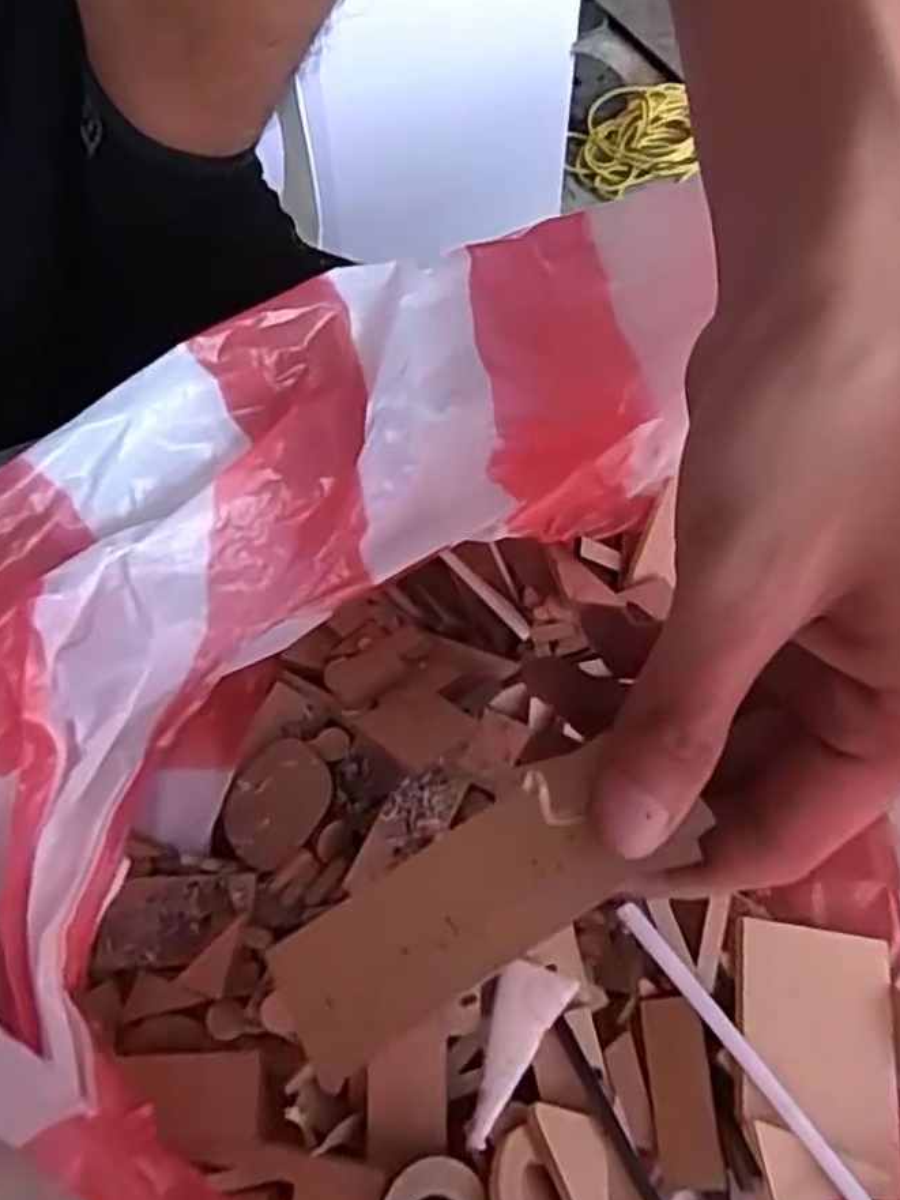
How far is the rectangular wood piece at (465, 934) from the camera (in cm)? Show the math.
Opposite edges: (306, 1056), (701, 806)
Physical span ≈ 8.7 cm
Span in pixels = sqrt((701 - 306)^2 + (1056 - 806)^2) = 467 px
Focal length ≈ 910 px
Distance from the camera = focal length * physical span / span in pixels = 910 * 8.7 / 467 = 17.0 cm
